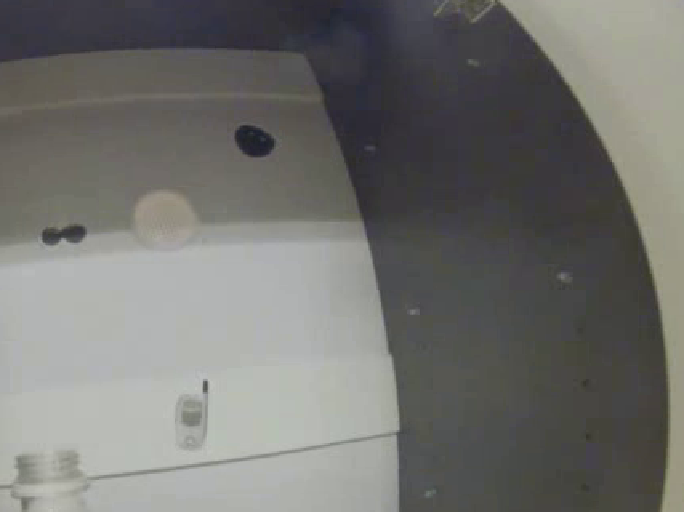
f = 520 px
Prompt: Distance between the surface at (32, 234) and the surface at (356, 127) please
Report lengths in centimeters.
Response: Roughly 33.1 cm in a straight line.

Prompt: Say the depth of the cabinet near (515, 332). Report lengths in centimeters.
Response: About 34.1 cm.

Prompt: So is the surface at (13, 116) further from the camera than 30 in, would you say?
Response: no

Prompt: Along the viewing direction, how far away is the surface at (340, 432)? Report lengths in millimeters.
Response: 443 mm or so.

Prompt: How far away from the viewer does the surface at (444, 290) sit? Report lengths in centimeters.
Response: Roughly 41.5 cm.

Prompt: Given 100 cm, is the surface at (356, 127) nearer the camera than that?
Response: yes

